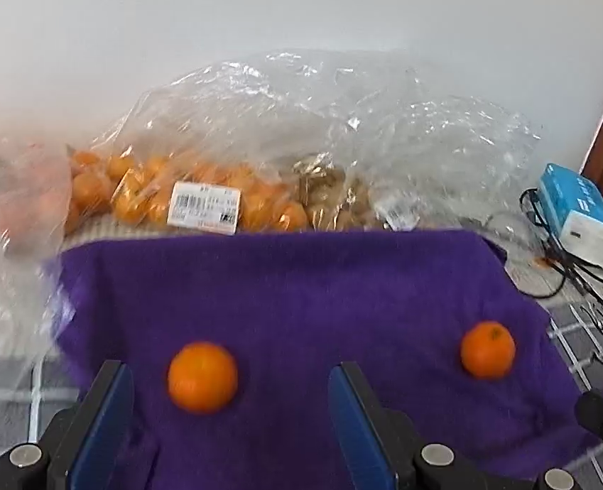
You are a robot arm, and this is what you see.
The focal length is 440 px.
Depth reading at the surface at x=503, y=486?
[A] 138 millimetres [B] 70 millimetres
B
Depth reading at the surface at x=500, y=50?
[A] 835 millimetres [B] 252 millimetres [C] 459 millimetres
C
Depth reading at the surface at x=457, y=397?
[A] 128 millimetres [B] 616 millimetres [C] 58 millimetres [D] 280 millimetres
D
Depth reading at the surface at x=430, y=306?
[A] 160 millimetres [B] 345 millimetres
B
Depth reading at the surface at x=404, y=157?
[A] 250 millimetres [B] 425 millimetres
B
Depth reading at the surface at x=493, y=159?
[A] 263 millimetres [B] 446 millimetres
B
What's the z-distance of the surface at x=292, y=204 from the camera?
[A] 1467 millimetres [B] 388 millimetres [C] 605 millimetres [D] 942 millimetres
B
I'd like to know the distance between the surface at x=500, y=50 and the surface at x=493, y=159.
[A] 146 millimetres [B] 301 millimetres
A
